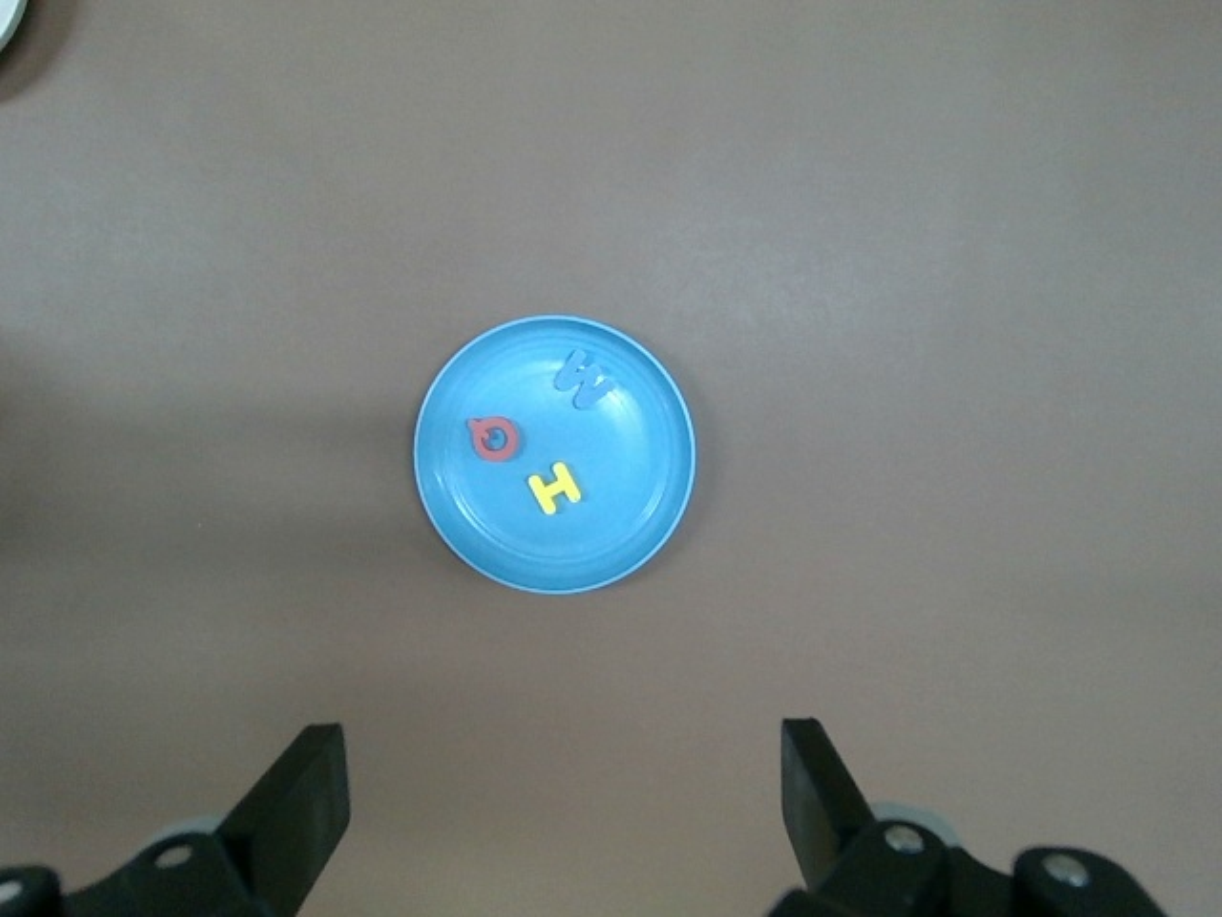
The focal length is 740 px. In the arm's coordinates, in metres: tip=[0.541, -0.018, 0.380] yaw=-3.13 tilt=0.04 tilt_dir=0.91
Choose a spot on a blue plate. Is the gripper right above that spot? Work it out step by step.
Blue plate: pixel (554, 428)
Spot straight below the gripper: (608, 466)
Error right in the image ≈ -0.038 m
Error up in the image ≈ 0.027 m
Image right, in the arm's axes = (cos(yaw), sin(yaw)) = (cos(-3.13), sin(-3.13)) = (-1.000, -0.012)
Image up, in the arm's axes = (-sin(yaw), cos(yaw)) = (0.012, -1.000)
Move = error right * image right + error up * image up = -0.038 * (-1.000, -0.012) + 0.027 * (0.012, -1.000) = (0.038, -0.027) m
Target = tip + move = (0.541, -0.018) + (0.038, -0.027) = (0.579, -0.045) m
Distance to move = sqrt(0.038^2 + (-0.027)^2) = 0.047 m
Lined up (within 0.02 m)? 0.047 >= 0.02, so no
